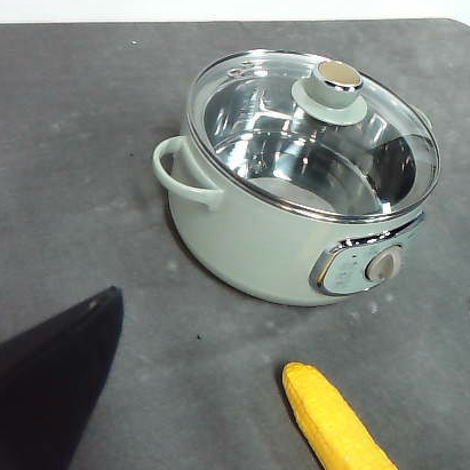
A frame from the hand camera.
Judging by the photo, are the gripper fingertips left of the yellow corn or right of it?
left
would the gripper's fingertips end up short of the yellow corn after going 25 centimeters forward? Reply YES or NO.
NO.
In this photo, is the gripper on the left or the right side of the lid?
left
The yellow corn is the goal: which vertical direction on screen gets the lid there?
down
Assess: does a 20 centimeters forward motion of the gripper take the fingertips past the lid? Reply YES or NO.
NO.
